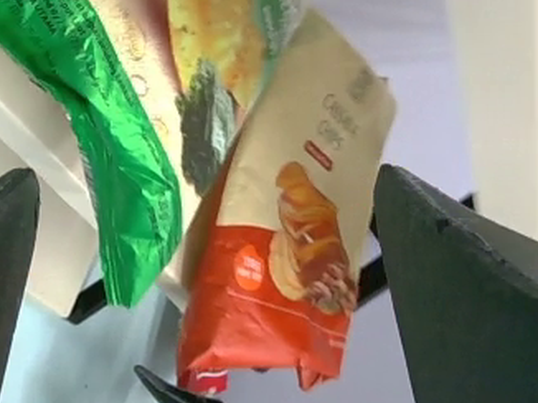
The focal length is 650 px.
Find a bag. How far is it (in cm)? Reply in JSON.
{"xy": [276, 286], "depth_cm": 41.7}
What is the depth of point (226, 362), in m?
0.386
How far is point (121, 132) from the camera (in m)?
0.229
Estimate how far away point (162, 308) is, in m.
0.793
